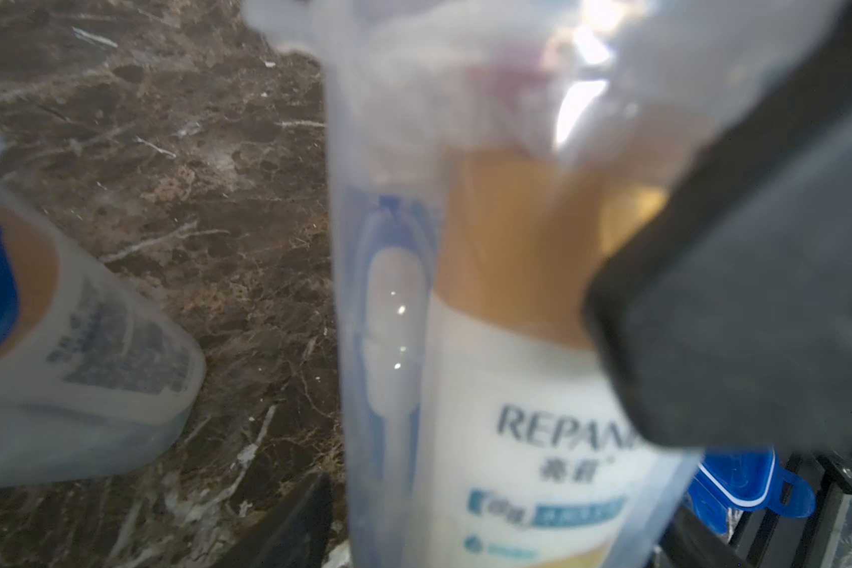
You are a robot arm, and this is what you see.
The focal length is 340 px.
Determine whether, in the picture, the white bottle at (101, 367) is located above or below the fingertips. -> The white bottle at (101, 367) appears above the fingertips in the picture.
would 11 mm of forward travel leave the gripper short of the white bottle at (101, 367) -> Yep
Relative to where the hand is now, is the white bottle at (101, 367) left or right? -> That's left.
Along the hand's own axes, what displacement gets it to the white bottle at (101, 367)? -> Go 119 mm to the left, 23 mm up and 24 mm forward.
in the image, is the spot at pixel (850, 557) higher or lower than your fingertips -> In the image, the spot at pixel (850, 557) appears lower than the fingertips.
